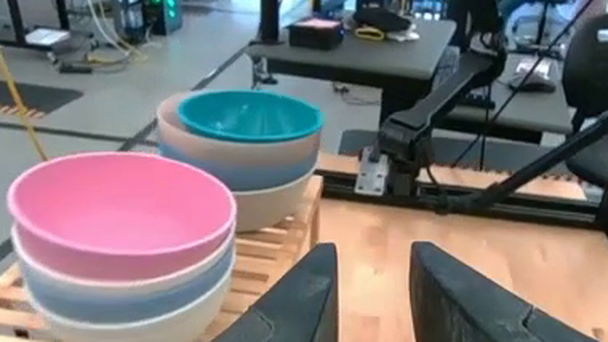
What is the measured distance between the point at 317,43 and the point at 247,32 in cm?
403.7

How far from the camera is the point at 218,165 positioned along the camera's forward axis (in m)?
0.489

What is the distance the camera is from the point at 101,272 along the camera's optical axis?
315 millimetres

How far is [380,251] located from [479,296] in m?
0.744

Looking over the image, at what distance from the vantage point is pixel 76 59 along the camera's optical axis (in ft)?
13.529

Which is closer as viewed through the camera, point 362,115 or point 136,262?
point 136,262

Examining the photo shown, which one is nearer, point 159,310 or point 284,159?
point 159,310

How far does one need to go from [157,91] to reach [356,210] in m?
3.028

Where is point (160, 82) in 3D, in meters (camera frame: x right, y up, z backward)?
(-1.031, 0.642, -3.829)

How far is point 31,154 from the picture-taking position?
2.812 meters

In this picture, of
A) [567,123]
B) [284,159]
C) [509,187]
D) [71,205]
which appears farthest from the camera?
[567,123]

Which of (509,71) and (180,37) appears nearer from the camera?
(509,71)

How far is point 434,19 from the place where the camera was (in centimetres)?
167.3

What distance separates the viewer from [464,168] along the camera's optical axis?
46.05 inches

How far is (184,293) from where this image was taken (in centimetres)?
34.4

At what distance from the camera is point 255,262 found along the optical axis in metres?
0.509

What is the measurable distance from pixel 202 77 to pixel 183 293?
12.363ft

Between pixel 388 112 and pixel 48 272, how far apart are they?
100.1 centimetres

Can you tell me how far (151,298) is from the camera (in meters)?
0.330

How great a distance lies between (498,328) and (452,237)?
2.677 ft

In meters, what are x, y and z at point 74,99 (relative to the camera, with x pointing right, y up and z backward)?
(-1.503, 0.467, -3.498)

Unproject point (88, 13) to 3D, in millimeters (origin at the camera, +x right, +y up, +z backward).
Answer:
(-1949, 1432, -4832)

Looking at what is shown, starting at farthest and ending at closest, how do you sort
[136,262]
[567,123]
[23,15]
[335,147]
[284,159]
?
[23,15]
[335,147]
[567,123]
[284,159]
[136,262]
